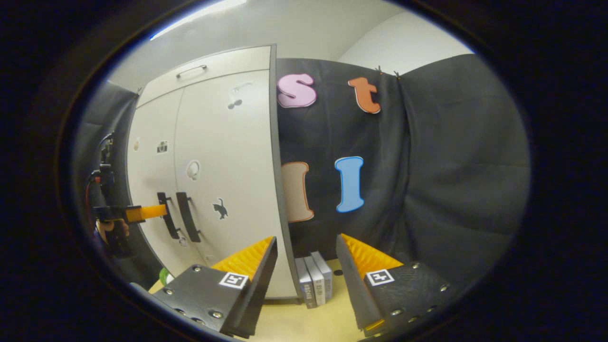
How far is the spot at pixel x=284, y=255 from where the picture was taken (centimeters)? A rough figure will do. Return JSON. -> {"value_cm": 32}
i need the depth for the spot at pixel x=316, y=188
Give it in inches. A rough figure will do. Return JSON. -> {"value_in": 26}
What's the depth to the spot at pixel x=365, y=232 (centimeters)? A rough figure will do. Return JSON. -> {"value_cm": 71}
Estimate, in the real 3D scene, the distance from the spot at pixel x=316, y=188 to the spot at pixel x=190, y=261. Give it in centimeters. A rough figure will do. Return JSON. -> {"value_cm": 57}
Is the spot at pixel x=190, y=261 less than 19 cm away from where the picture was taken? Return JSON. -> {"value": false}
